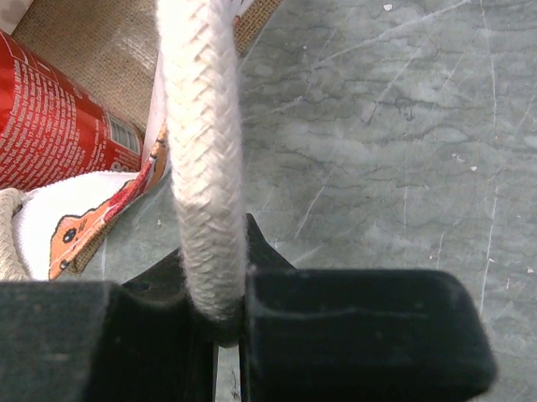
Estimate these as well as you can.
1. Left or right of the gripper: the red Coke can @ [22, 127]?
left
